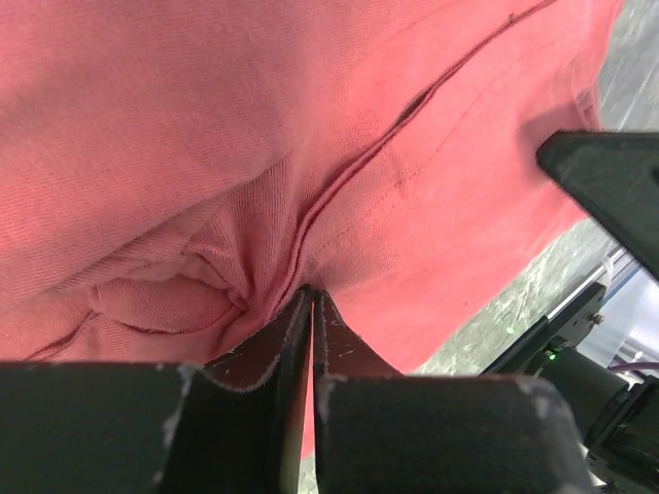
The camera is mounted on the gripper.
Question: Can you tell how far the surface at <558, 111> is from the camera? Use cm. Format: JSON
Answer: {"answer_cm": 17.9}

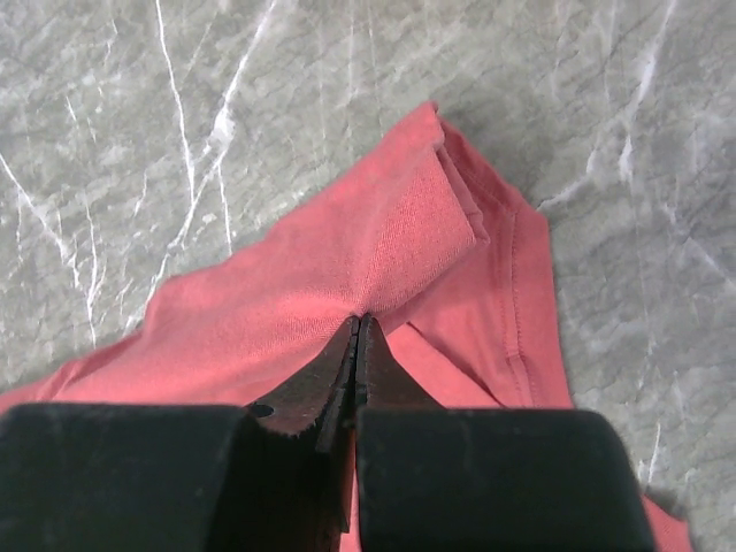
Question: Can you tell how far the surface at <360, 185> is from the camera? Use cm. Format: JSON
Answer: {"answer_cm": 23.4}

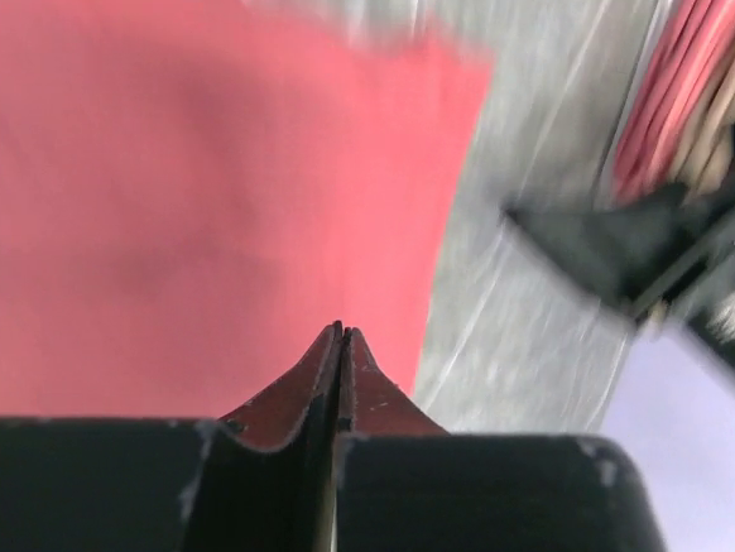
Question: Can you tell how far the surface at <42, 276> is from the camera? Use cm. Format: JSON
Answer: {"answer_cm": 18.4}

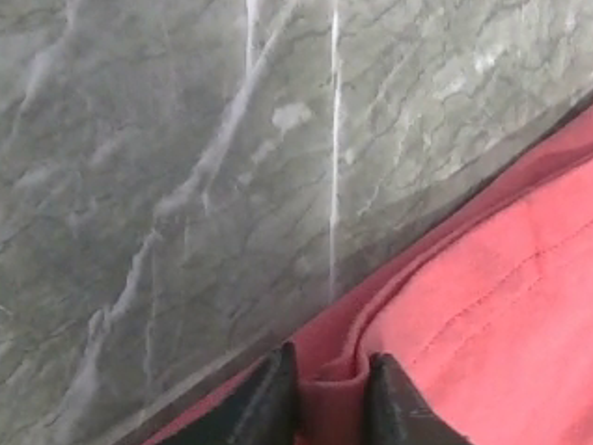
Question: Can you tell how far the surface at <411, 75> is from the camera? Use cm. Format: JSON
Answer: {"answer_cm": 16.9}

